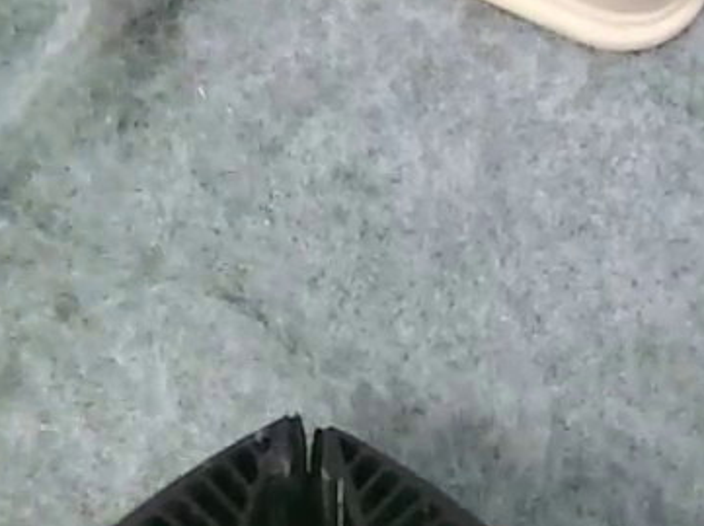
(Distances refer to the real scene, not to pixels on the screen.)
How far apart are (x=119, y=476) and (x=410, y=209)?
2.69 inches

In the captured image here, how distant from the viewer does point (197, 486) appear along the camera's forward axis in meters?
0.112

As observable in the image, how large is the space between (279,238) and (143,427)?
4.0 centimetres

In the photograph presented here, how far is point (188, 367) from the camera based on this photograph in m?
0.151

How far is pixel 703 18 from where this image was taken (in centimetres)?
17.4

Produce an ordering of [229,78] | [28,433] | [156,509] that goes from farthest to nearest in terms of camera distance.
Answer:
[229,78] > [28,433] > [156,509]

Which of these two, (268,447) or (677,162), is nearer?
(268,447)

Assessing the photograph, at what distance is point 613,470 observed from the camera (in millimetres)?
147

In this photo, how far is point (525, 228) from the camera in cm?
16.0

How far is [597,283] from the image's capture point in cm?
15.7

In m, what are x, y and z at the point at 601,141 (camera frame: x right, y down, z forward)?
(0.047, -0.023, 0.166)

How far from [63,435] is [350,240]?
0.059 meters

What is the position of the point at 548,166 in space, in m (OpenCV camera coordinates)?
(0.037, -0.018, 0.164)

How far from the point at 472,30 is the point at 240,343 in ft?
0.247

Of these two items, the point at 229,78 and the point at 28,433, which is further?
the point at 229,78

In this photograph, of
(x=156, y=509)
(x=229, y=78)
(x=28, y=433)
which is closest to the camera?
(x=156, y=509)

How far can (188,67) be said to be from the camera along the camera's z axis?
16.8 cm

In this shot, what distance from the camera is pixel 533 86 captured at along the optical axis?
0.168 m

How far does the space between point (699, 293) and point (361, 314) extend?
61 mm

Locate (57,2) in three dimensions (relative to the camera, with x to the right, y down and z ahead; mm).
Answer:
(-56, -49, 171)

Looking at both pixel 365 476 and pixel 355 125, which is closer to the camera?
pixel 365 476

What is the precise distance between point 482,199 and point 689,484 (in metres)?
0.061

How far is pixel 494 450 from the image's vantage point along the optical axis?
0.147 meters
